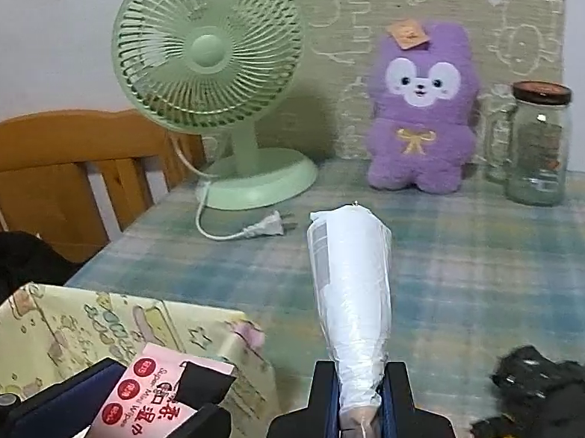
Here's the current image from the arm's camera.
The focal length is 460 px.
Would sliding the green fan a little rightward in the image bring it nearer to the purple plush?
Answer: Yes.
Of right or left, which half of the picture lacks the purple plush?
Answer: Left.
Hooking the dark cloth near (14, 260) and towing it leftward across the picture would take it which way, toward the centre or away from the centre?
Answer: Away from the centre.
